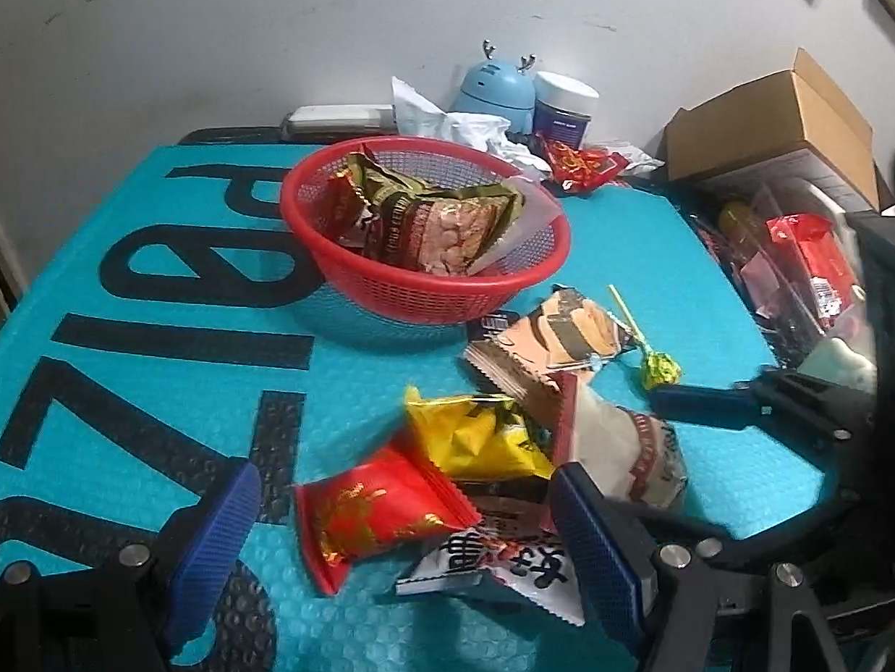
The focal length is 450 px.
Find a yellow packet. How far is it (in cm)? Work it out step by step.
Location: (475, 436)
Opposite edges: (408, 431), (536, 444)
Size in the image = sqrt((536 - 408)^2 + (444 - 431)^2) = 129 px
True size ≈ 4.9 cm
Distance = focal length * true size / size in the image = 450 * 4.9 / 129 = 17.1 cm
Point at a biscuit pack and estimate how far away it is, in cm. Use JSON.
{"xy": [555, 342], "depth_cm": 23.9}
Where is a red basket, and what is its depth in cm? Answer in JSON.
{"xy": [425, 291], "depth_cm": 20.5}
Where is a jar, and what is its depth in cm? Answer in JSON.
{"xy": [562, 110], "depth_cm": 41.3}
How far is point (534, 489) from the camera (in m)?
0.155
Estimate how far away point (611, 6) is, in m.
0.361
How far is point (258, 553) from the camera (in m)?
0.166
